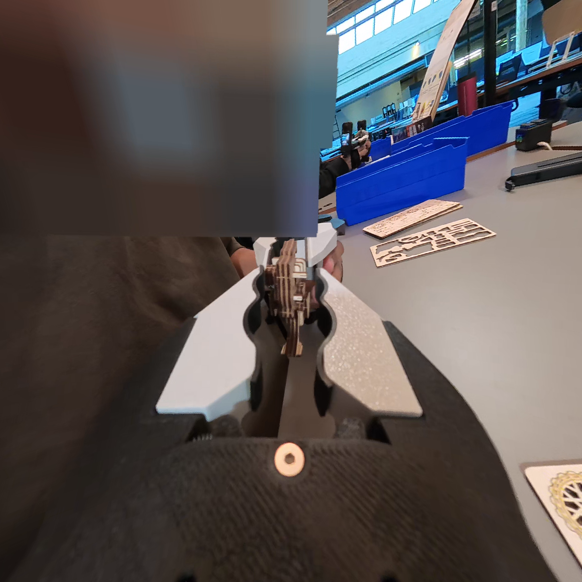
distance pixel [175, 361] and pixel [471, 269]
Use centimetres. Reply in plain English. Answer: I get 35.3 cm.
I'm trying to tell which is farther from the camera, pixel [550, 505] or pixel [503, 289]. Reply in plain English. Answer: The farther one is pixel [503, 289].
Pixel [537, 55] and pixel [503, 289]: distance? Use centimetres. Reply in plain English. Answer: My estimate is 708.1 cm.
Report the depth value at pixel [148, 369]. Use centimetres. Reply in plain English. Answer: Somewhere near 7.3 cm.
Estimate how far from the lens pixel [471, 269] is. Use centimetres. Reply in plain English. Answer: Depth: 30.7 cm.
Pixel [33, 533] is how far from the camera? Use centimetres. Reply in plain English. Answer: It's about 12.8 cm away.
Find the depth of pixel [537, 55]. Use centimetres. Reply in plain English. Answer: I'd estimate 428.2 cm.
